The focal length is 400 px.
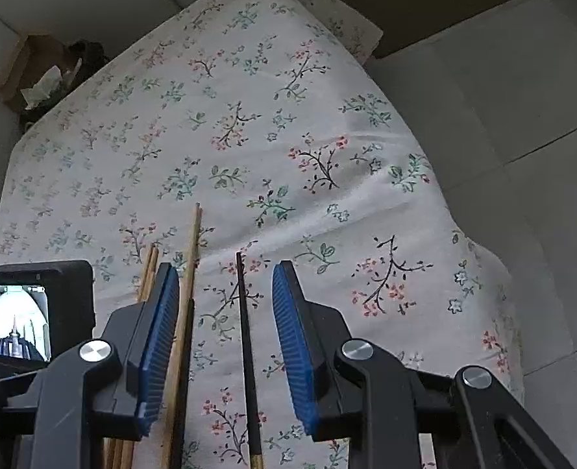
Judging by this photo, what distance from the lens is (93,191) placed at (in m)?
0.445

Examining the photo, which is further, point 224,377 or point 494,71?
point 494,71

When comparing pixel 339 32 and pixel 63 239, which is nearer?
pixel 63 239

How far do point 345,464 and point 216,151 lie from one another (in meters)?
0.294

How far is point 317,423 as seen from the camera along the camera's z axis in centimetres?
6.8

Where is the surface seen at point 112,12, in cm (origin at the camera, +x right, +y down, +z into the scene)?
(-43.6, -56.2, 83.0)

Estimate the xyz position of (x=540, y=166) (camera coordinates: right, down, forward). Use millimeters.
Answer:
(386, -86, 513)

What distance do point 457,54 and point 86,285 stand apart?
707 mm

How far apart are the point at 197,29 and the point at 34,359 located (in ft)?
1.459

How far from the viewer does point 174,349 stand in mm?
311

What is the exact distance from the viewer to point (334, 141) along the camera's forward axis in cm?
31.3

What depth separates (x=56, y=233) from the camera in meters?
0.453

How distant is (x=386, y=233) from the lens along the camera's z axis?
26.9 centimetres

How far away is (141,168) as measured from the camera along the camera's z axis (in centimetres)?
41.8

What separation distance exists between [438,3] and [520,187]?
1.438 ft

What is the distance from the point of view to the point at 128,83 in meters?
0.495

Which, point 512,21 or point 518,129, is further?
point 512,21

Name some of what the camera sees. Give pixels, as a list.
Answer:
- brown box [36, 67]
